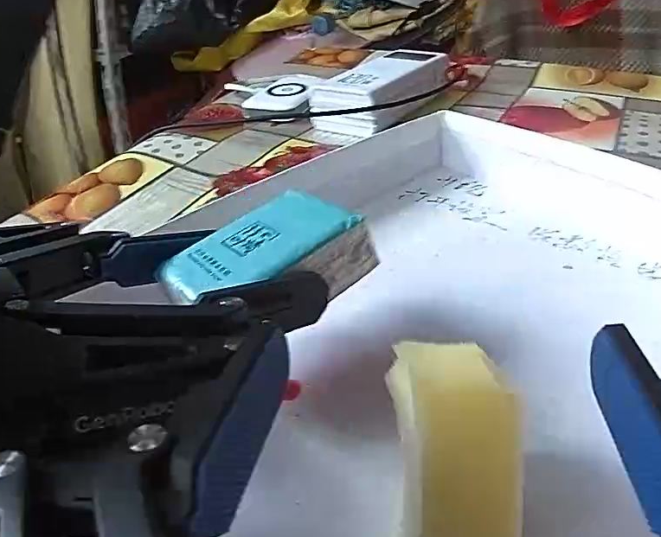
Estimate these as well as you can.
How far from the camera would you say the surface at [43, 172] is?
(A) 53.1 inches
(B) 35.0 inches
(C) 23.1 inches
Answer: (A) 53.1 inches
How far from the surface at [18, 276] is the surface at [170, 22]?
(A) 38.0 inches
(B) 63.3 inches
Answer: (A) 38.0 inches
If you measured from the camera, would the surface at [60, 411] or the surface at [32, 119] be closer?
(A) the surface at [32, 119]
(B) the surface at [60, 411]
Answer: (B) the surface at [60, 411]
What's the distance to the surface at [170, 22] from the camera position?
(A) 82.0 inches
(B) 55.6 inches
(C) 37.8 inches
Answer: (C) 37.8 inches
